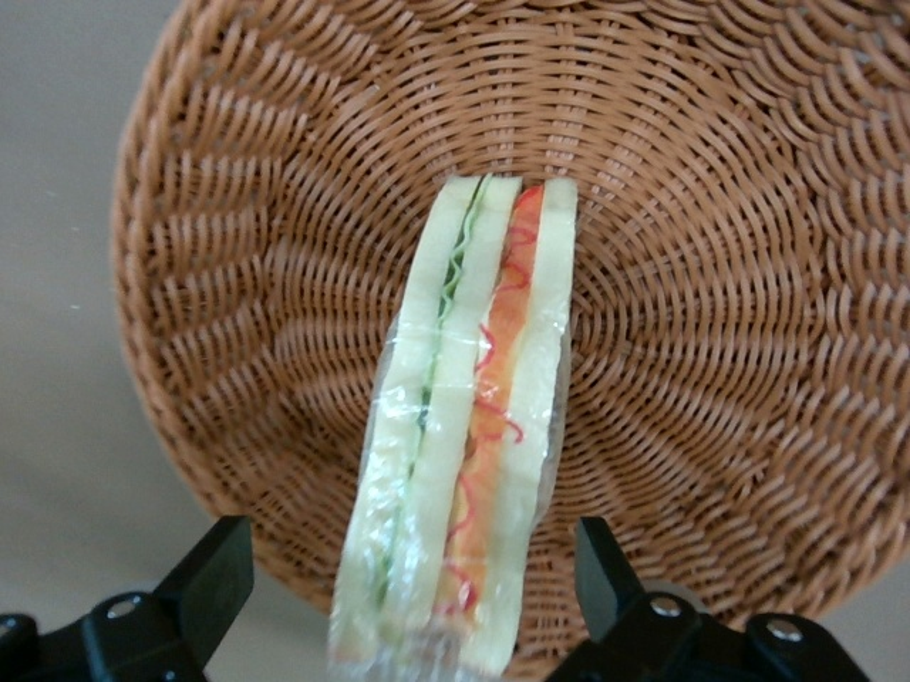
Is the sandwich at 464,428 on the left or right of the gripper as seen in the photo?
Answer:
Right.
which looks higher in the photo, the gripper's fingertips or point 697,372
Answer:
Point 697,372.
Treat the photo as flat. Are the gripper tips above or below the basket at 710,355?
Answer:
Below.
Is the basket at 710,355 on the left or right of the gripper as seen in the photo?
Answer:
Right.
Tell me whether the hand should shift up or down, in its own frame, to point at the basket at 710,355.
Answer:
Up.
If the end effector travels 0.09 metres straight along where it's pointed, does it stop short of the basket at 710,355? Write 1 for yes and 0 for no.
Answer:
0
